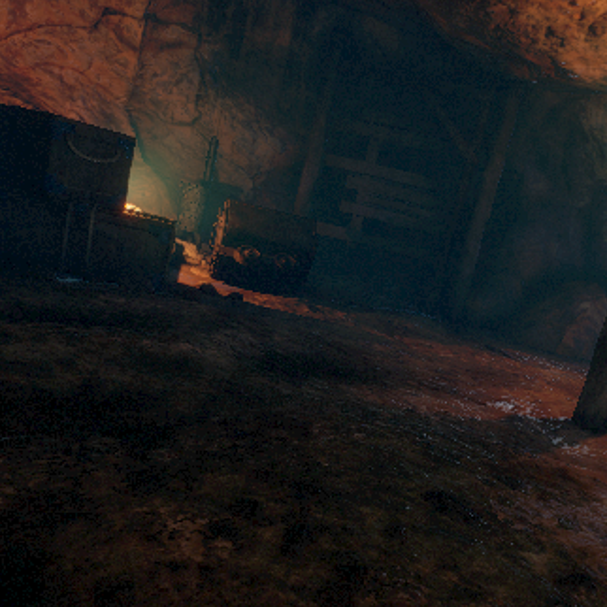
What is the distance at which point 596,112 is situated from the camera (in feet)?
35.2

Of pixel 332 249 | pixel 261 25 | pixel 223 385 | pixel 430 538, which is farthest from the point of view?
pixel 332 249

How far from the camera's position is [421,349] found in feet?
25.7

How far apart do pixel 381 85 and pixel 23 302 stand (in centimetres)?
912

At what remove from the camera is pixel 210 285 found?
882 cm

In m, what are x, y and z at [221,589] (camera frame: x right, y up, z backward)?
(-0.28, -0.99, -2.06)

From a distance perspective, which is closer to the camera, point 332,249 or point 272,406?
point 272,406

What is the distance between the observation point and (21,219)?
763 centimetres

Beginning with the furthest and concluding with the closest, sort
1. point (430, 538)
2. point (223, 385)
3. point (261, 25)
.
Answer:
point (261, 25) → point (223, 385) → point (430, 538)

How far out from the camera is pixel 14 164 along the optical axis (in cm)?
801

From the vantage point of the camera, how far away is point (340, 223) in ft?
46.1

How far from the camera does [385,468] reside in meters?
3.21

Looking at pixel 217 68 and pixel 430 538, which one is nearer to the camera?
pixel 430 538

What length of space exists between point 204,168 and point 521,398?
8746mm

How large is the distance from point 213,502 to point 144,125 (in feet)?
36.9

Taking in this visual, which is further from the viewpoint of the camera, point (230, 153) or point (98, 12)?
point (230, 153)

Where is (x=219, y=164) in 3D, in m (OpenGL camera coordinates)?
(-1.62, 2.76, -12.85)

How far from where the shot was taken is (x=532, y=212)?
12475mm

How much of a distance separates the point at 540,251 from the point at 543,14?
5419 mm

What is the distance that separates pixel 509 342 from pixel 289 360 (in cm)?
604

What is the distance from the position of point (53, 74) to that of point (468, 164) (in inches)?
285

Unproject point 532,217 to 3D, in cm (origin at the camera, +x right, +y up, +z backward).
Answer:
(488, 179, -1246)

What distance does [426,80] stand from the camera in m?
11.3
